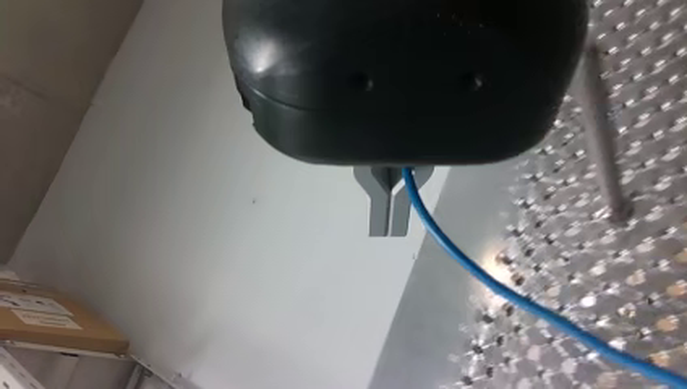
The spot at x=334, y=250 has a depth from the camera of 122.9 centimetres.
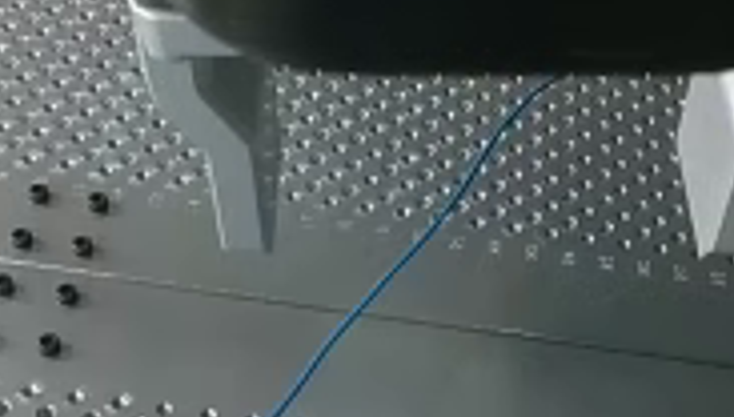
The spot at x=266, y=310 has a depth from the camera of 59.6 centimetres.
